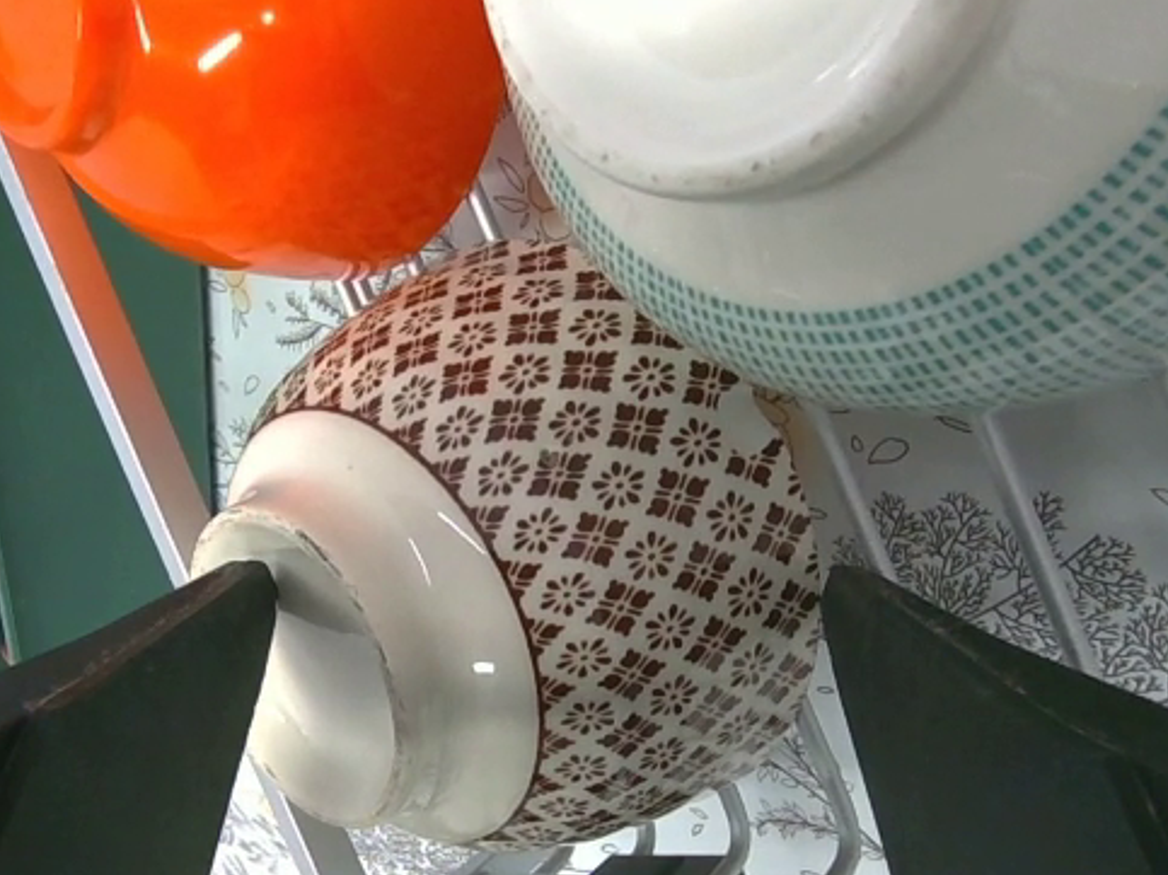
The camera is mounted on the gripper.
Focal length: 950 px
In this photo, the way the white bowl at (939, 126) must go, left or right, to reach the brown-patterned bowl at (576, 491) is left.
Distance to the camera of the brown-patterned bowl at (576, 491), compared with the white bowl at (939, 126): farther.
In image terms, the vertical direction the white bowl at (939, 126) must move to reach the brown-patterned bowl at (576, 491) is down.
